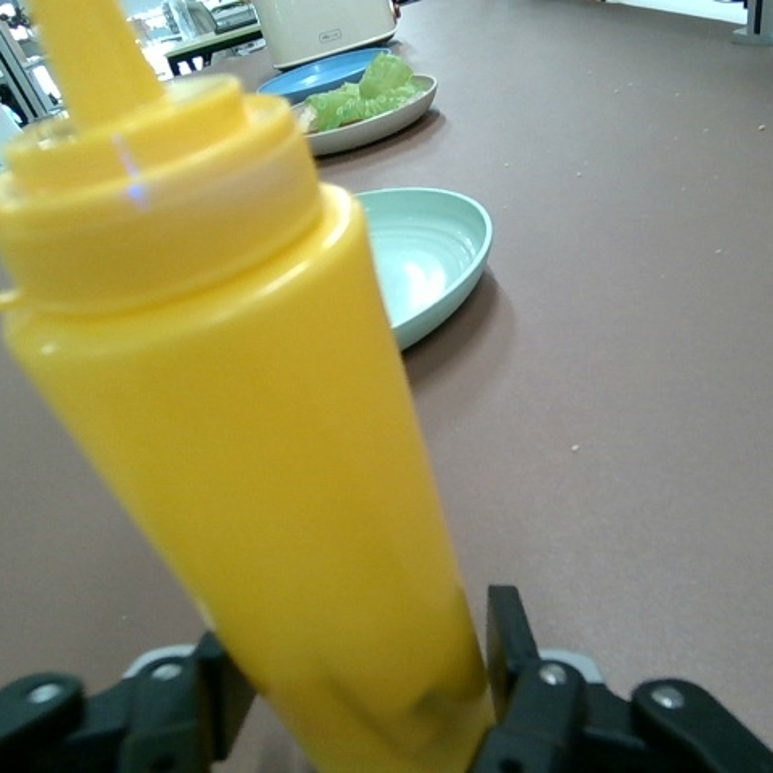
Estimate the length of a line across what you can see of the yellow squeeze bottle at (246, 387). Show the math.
True size ~ 4.0 cm
Endpoints: (116, 492), (375, 285)
Size in pixels = sqrt((375 - 116)**2 + (492 - 285)**2) = 332 px
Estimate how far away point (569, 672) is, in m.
0.11
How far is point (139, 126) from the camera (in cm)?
6.2
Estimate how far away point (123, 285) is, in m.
0.06
